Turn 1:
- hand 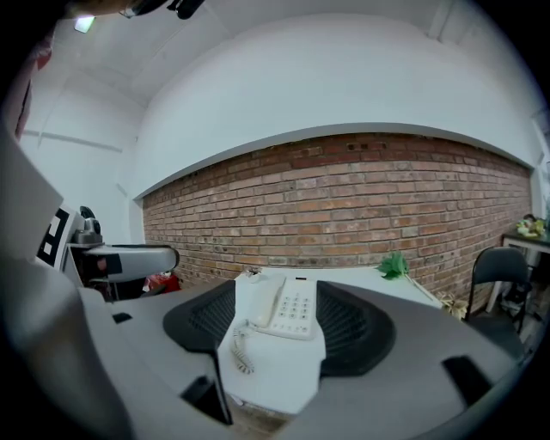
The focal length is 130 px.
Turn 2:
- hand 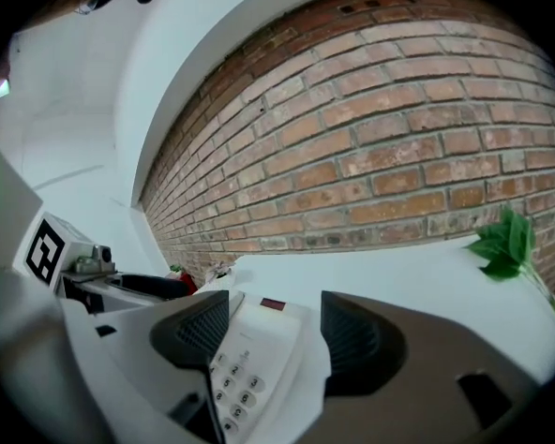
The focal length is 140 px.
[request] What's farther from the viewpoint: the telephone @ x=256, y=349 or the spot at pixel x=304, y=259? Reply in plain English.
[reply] Given the telephone @ x=256, y=349 and the spot at pixel x=304, y=259, the farther one from the lens is the spot at pixel x=304, y=259.
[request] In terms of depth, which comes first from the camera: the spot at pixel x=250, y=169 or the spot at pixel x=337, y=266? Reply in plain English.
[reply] Comparing the spot at pixel x=250, y=169 and the spot at pixel x=337, y=266, the smaller distance from the camera belongs to the spot at pixel x=337, y=266.
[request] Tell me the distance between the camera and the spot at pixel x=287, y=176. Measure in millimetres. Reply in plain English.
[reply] The distance from the camera to the spot at pixel x=287, y=176 is 358 millimetres.
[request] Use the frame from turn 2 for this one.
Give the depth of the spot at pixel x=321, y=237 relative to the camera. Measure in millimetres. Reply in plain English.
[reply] The spot at pixel x=321, y=237 is at a depth of 370 millimetres.
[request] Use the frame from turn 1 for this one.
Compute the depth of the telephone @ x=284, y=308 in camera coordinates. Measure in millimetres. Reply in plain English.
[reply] The image puts the telephone @ x=284, y=308 at a depth of 309 millimetres.
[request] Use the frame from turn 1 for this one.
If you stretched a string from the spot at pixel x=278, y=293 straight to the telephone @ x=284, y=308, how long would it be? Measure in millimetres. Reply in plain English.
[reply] As the crow flies, the spot at pixel x=278, y=293 to the telephone @ x=284, y=308 is 53 millimetres.
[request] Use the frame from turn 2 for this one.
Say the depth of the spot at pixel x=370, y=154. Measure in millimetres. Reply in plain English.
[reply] The spot at pixel x=370, y=154 has a depth from the camera of 249 millimetres.
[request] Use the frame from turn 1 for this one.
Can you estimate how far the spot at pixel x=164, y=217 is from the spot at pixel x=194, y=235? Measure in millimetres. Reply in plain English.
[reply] The Euclidean distance from the spot at pixel x=194, y=235 to the spot at pixel x=164, y=217 measures 512 millimetres.
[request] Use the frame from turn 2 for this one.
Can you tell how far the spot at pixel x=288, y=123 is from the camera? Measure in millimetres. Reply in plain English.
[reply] The spot at pixel x=288, y=123 appears at a camera distance of 307 millimetres.
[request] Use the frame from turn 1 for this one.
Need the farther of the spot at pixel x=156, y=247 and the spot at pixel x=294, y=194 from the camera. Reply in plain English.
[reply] Out of the spot at pixel x=156, y=247 and the spot at pixel x=294, y=194, the one further from the camera is the spot at pixel x=294, y=194.
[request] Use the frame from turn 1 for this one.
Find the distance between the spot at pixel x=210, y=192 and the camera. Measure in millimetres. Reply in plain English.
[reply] The distance from the camera to the spot at pixel x=210, y=192 comes out to 841 millimetres.
